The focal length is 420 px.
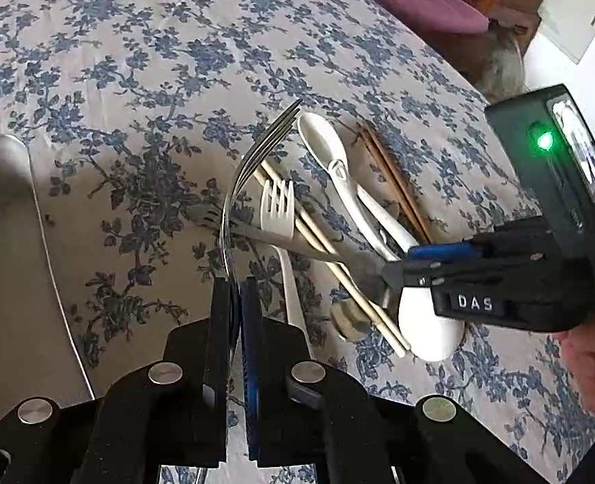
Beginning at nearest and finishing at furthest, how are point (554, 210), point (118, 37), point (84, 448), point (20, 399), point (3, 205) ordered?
point (84, 448), point (554, 210), point (20, 399), point (3, 205), point (118, 37)

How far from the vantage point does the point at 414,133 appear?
1.373 feet

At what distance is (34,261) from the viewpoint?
0.229 meters

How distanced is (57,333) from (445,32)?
3.782 ft

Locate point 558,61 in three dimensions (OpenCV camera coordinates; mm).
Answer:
(1182, -724, 1454)

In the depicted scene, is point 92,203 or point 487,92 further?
point 487,92

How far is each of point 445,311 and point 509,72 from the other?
1793mm

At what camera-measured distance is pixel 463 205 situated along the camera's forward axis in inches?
14.75

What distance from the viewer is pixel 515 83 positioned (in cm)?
162.3

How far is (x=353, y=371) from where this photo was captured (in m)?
0.255

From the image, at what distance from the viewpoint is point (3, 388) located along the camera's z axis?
7.19 inches

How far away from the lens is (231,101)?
37.0 centimetres

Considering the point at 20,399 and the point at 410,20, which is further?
the point at 410,20

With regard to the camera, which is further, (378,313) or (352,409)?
(378,313)

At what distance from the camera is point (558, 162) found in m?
0.153

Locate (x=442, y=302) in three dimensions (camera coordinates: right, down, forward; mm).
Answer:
(73, 31, 201)

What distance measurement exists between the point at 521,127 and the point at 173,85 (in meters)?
0.310

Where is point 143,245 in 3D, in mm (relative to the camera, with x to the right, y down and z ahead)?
(-100, 3, 263)

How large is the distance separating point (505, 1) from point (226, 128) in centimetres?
148.4

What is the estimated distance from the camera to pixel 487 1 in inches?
43.87

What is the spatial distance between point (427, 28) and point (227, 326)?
1100 millimetres

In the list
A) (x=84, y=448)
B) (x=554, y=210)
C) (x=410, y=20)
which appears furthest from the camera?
(x=410, y=20)

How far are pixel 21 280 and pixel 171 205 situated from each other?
0.117 metres
